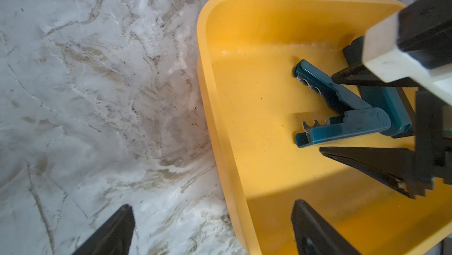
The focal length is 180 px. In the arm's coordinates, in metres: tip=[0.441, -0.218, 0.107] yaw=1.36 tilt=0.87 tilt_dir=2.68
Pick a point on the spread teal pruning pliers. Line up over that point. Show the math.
Spread teal pruning pliers: pixel (347, 125)
Where the gripper would land: (183, 198)
Gap right in the image ≈ 0.170 m
Gap up in the image ≈ 0.068 m
Image right, in the arm's axes = (cos(yaw), sin(yaw)) = (cos(1.36), sin(1.36)) = (0.209, 0.978)
Image up, in the arm's axes = (-sin(yaw), cos(yaw)) = (-0.978, 0.209)
Move = gap right × image right + gap up × image up = 0.170 × (0.209, 0.978) + 0.068 × (-0.978, 0.209) = (-0.031, 0.180) m
New position = tip + move = (0.441, -0.218) + (-0.031, 0.180) = (0.410, -0.038) m
Distance to move = √((-0.031)² + 0.180²) = 0.183 m
Lined up before moving (within 0.02 m)? 0.183 ≥ 0.02, so no
